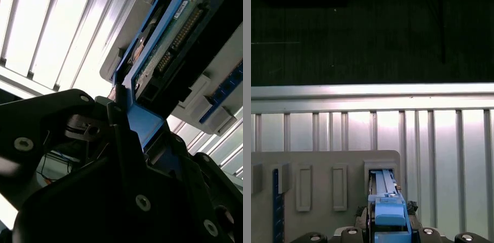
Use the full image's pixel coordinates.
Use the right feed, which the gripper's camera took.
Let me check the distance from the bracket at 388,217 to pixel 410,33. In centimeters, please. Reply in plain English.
Going straight from the bracket at 388,217 to pixel 410,33 covers 113.4 centimeters.
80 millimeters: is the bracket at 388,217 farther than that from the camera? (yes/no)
Yes
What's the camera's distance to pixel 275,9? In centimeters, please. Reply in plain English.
Seen from the camera, pixel 275,9 lies at a depth of 111.4 centimeters.
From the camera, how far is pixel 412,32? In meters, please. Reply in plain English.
Seen from the camera, pixel 412,32 lies at a depth of 1.121 meters.
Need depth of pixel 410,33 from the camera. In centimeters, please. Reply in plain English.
In this image, the depth of pixel 410,33 is roughly 112.0 centimeters.
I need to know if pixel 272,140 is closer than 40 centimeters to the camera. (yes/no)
Yes
